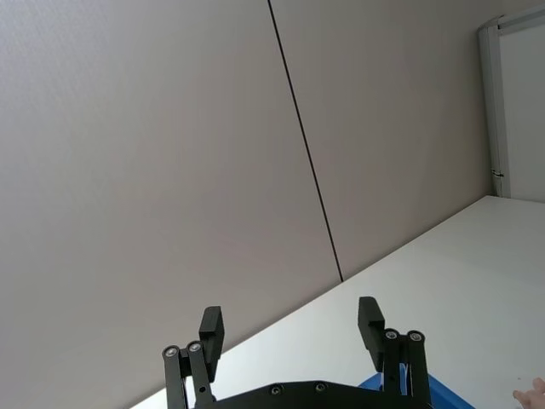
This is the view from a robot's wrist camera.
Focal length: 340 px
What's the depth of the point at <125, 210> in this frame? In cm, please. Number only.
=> 44.1
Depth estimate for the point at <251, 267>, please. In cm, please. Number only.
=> 53.5
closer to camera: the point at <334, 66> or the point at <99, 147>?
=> point at <99, 147>
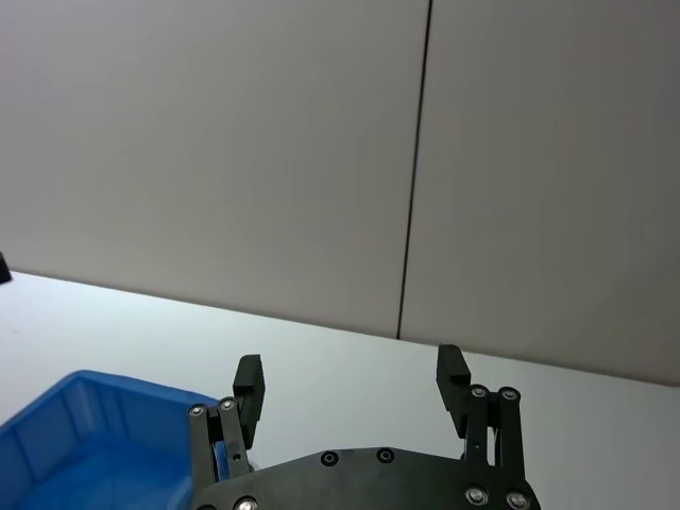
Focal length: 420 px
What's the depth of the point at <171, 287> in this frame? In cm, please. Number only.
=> 68.3
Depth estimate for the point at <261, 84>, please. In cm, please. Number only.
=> 51.2
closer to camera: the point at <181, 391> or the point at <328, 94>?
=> point at <181, 391>
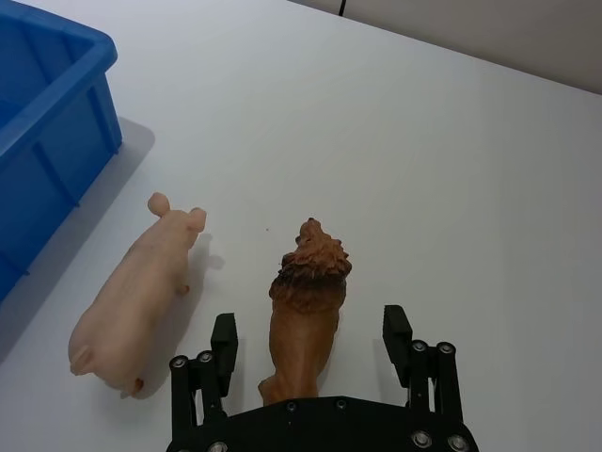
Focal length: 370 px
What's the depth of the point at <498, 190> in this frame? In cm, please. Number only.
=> 29.6
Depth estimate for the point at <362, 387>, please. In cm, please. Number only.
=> 19.8
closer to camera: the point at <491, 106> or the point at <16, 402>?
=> point at <16, 402>
